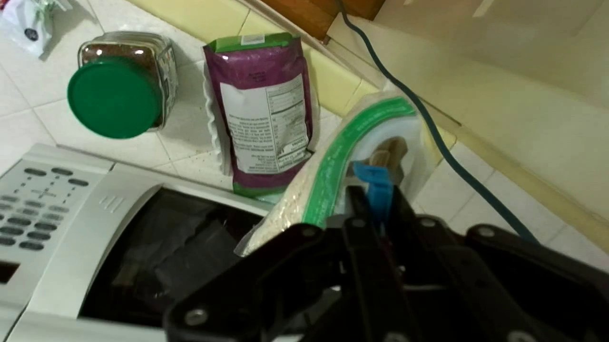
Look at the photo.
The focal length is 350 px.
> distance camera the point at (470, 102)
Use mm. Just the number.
539
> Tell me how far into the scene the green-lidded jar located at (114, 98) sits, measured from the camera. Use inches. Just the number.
11.1
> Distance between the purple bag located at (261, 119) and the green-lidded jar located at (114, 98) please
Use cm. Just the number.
14.5
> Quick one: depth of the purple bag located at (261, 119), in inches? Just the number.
15.0
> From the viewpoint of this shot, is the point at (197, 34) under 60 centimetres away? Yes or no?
Yes.
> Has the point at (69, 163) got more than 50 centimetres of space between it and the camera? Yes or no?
No.
